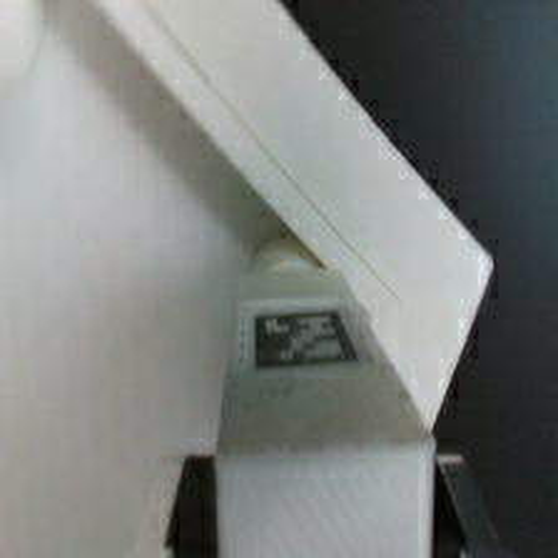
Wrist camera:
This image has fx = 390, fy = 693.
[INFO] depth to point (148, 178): 0.140 m
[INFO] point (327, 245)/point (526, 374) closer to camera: point (327, 245)
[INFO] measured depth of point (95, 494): 0.152 m
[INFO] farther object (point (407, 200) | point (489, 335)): point (489, 335)
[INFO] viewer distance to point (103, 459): 0.151 m
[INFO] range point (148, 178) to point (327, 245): 0.067 m
